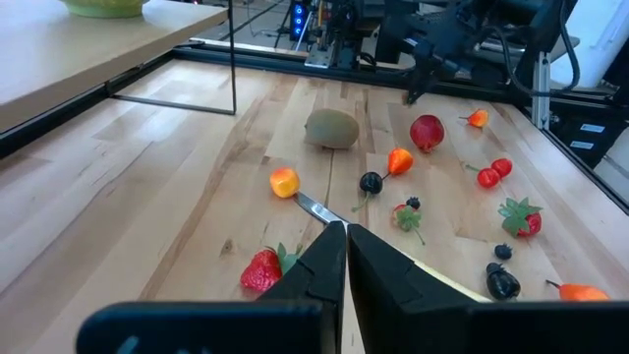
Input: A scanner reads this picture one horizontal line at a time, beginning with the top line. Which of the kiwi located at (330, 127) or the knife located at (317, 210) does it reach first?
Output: the kiwi
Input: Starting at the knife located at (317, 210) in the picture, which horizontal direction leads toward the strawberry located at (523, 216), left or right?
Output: right
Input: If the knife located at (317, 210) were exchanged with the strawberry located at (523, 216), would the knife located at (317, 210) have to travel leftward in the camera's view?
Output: no
